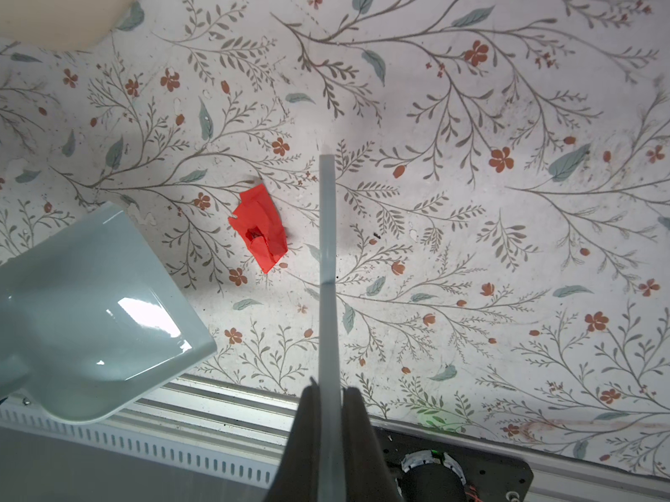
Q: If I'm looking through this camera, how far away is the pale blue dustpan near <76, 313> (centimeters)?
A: 21.8 cm.
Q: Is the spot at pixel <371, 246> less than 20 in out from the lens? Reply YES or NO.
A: YES.
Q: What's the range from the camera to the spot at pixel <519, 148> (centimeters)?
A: 22.0 cm.
